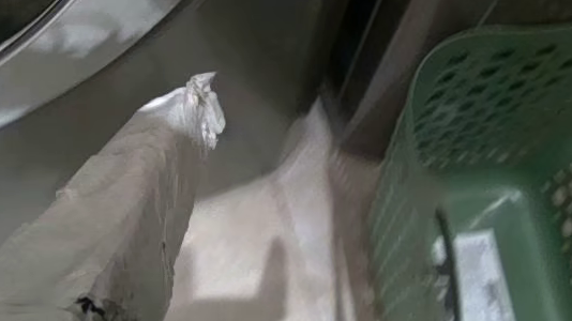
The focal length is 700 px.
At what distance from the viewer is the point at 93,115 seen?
473 millimetres

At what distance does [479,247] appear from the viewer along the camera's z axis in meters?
0.759

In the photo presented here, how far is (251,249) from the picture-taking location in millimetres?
734

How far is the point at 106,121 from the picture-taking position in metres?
0.487

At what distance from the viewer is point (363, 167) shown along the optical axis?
2.538 ft

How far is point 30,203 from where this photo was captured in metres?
0.558

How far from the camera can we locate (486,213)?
772 millimetres
